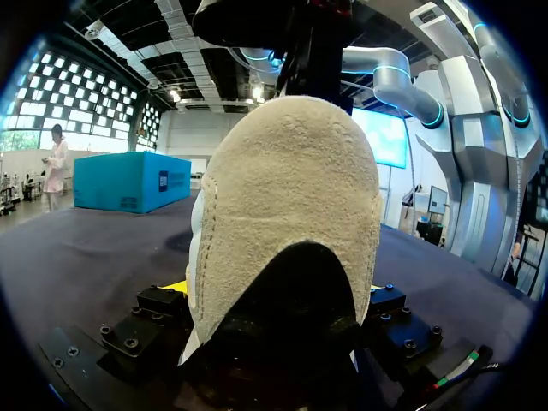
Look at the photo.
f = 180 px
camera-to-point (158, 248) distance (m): 0.19
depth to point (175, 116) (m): 5.46
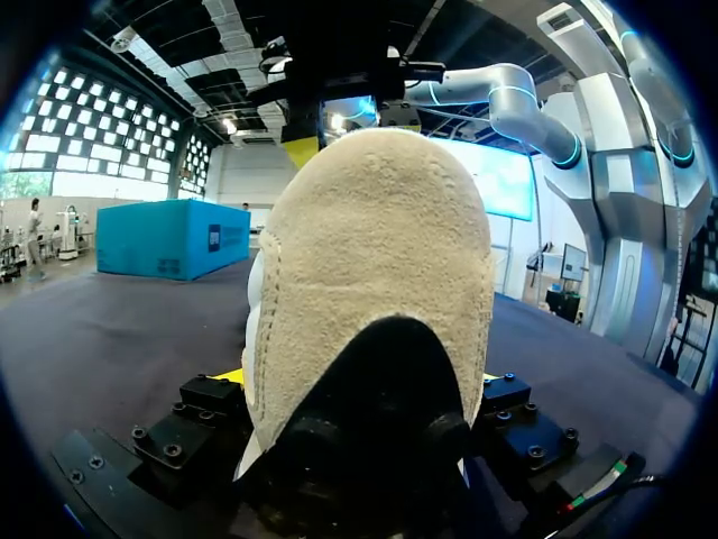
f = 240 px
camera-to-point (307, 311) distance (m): 0.05
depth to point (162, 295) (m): 0.24
